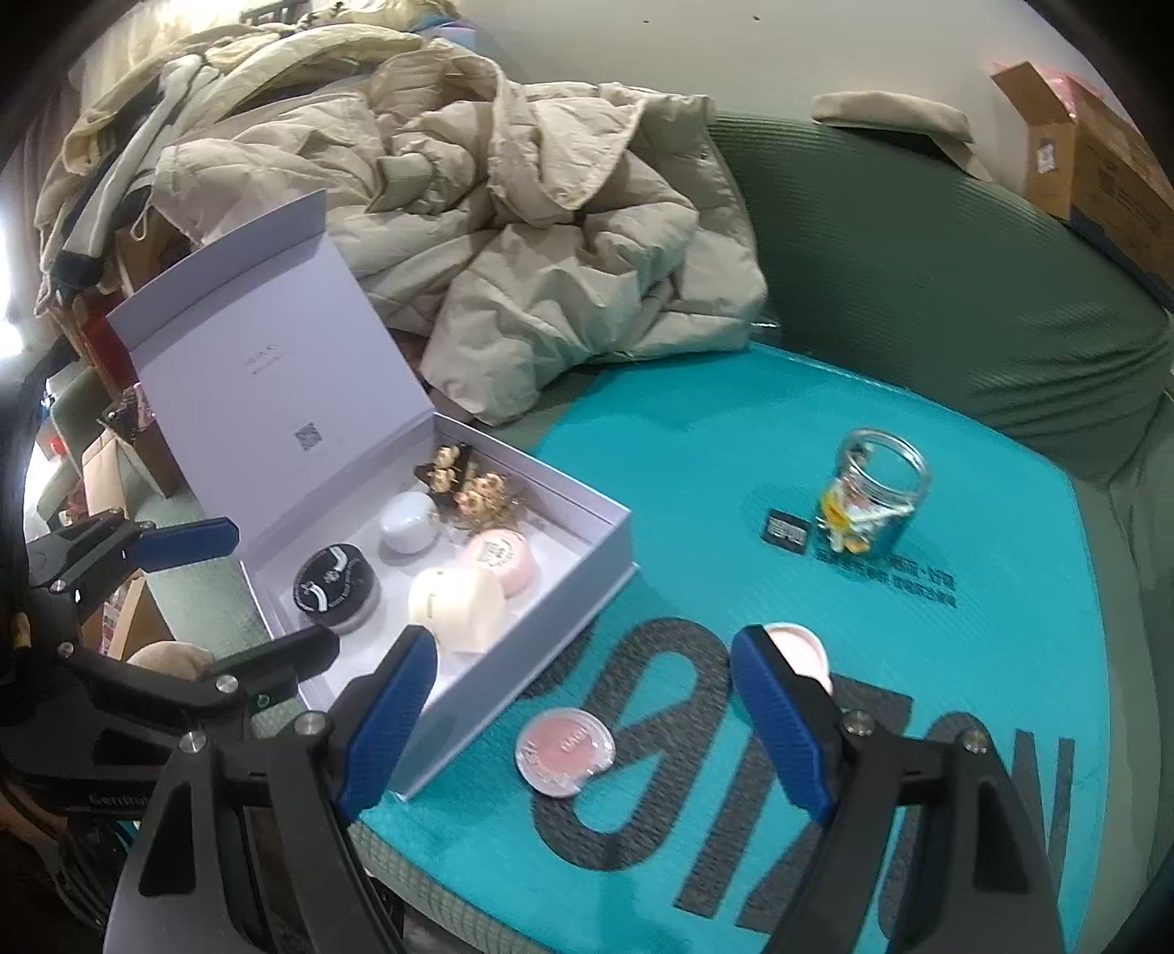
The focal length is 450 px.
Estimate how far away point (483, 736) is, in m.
0.243
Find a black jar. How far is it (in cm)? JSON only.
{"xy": [334, 579], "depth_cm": 29.1}
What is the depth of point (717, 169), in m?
0.425
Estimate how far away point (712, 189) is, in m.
0.442
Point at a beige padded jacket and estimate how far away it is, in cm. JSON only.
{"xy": [557, 234], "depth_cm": 41.3}
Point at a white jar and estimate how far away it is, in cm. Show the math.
Location: (407, 522)
Edge pixels: (402, 492), (416, 555)
Span in pixels = √((416 − 402)² + (555 − 492)²) = 65 px
Real span ≈ 5.0 cm
Depth = focal length × real span / span in pixels = 450 × 5.0 / 65 = 34.6 cm
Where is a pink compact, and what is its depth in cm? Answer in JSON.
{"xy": [564, 748], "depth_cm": 23.0}
